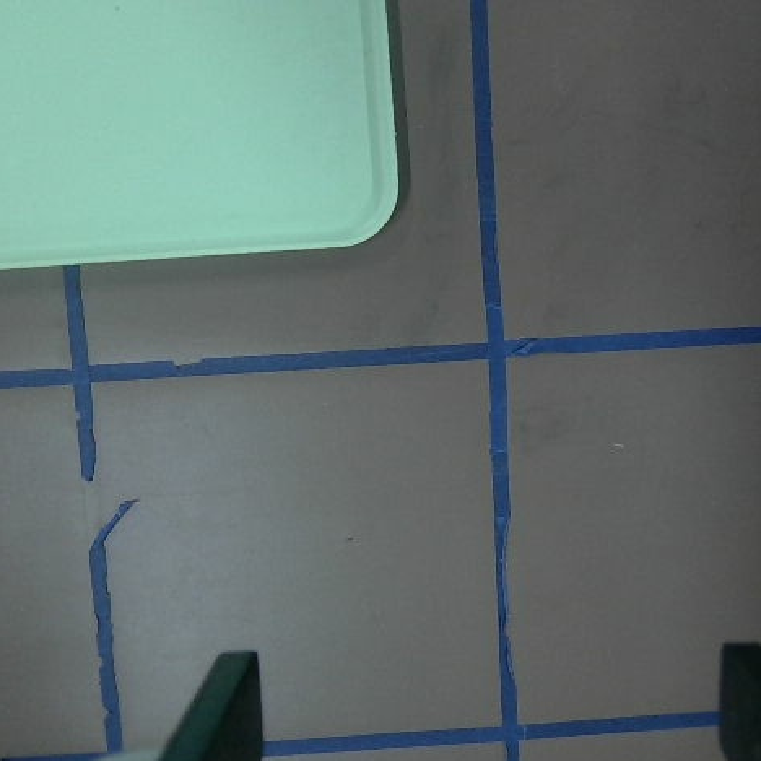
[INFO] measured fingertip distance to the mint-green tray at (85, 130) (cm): 39
